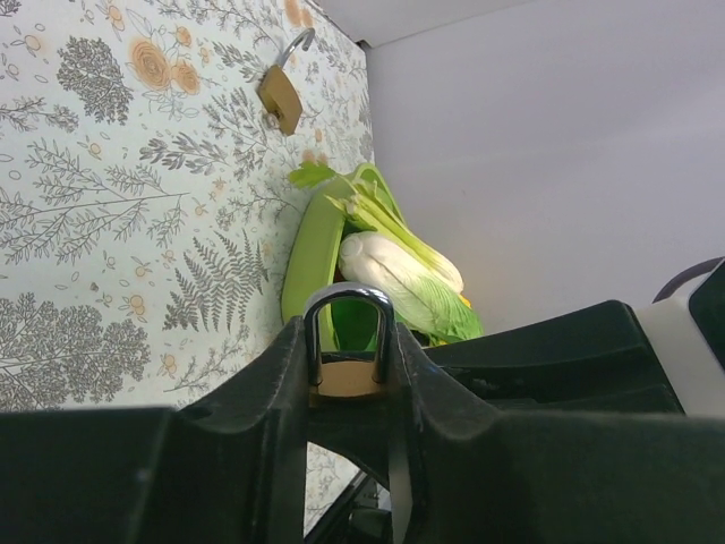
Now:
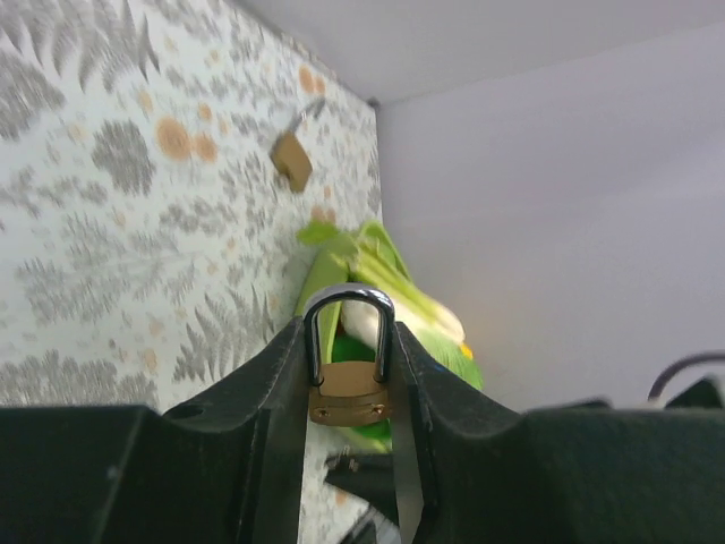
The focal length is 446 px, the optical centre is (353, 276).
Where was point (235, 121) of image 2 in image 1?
[217, 50]
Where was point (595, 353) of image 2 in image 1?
[594, 300]
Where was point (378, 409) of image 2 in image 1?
moved
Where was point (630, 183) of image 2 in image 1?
[633, 122]
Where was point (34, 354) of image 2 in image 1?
[7, 296]
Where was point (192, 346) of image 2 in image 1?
[182, 293]
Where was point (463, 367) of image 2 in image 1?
[464, 316]
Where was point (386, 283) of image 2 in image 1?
[384, 228]
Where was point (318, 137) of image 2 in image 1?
[308, 76]
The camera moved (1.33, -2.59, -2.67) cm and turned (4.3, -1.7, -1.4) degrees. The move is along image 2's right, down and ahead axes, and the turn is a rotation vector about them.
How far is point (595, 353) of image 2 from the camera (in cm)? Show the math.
Match in image 1: (594, 300)
Lens distortion: small
Without the rotation = (594, 300) rotated by (-4.3, 1.7, 1.4) degrees = (612, 341)
Shift in x = 612 - 595 = 17 px
Pixels from centre = 612 - 353 = 259 px
Depth = (focal length × move right - pixels from centre × move ahead) / shift = (446 × 1.33 - 259 × (-2.67)) / 17 = (593.18 - (-691.53)) / 17 = 1284.71 / 17 = 75.6 cm
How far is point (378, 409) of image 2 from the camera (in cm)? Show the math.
Match in image 1: it moved, so can't triangulate
Estimated depth ≈ 15.4 cm
